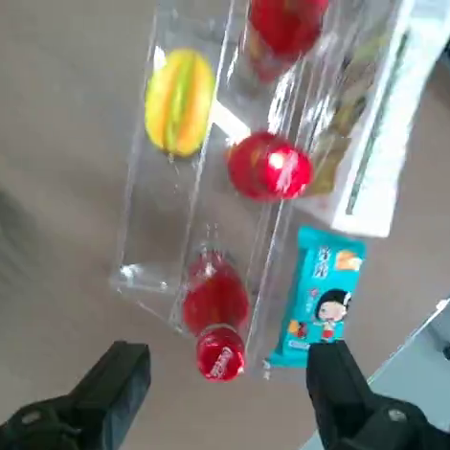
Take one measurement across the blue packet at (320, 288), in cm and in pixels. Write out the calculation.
Actual size ~ 11.2 cm
Endpoints: (301, 367), (334, 235)
Size in the image = sqrt((334 - 301)**2 + (367 - 235)**2) = 136 px
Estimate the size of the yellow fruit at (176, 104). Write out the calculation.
Actual size ~ 10.4 cm
Endpoints: (168, 152), (187, 49)
Size in the image = sqrt((187 - 168)**2 + (152 - 49)**2) = 105 px
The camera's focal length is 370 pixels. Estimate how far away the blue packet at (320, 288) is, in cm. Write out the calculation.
Depth = focal length * actual size / size in the image = 370 * 11.2 / 136 = 30.5 cm
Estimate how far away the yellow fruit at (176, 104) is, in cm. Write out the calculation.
Depth = focal length * actual size / size in the image = 370 * 10.4 / 105 = 36.6 cm
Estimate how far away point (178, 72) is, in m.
0.36
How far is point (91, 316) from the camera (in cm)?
45.7
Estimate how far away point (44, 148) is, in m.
0.41
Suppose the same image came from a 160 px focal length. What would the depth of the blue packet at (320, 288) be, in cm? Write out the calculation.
Depth = focal length * actual size / size in the image = 160 * 11.2 / 136 = 13.2 cm
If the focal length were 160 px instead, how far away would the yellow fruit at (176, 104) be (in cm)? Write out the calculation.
Depth = focal length * actual size / size in the image = 160 * 10.4 / 105 = 15.8 cm
